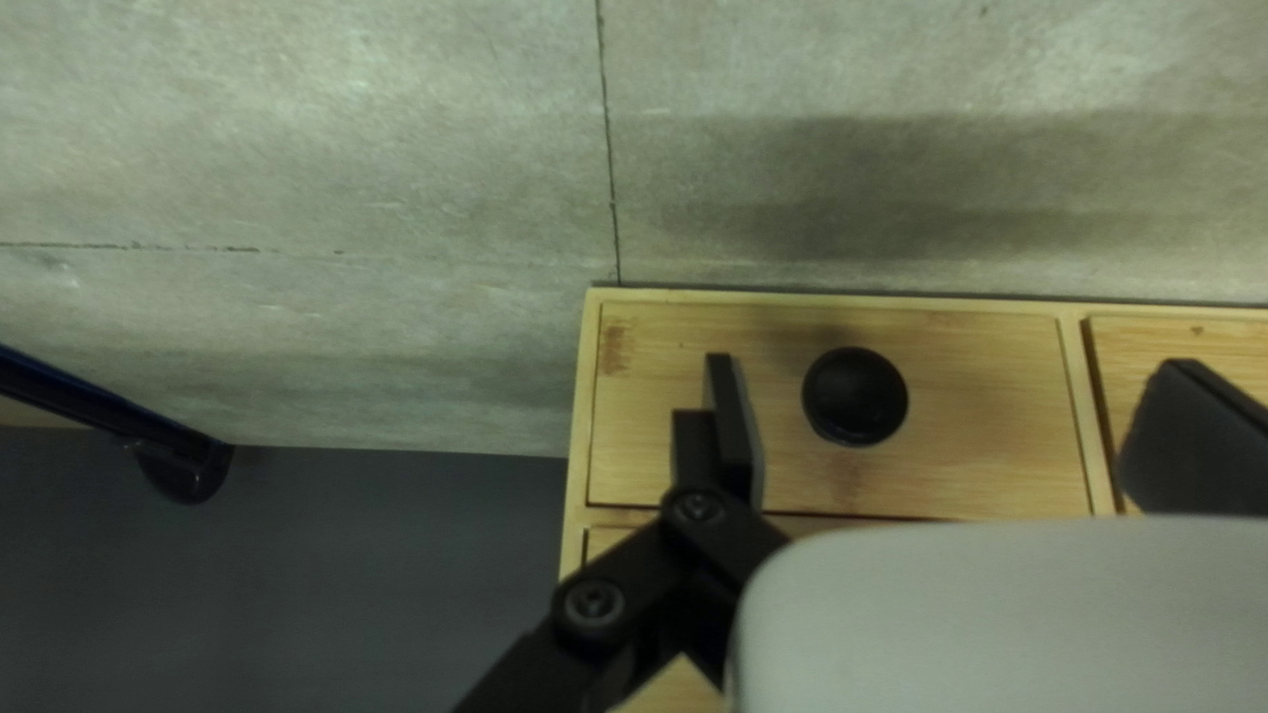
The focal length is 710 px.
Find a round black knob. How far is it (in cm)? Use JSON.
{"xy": [854, 396], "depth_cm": 20.3}
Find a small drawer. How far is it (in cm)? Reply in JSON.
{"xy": [978, 396], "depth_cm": 22.5}
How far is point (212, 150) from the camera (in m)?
0.189
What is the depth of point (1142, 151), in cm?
17.2
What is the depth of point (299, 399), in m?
0.411
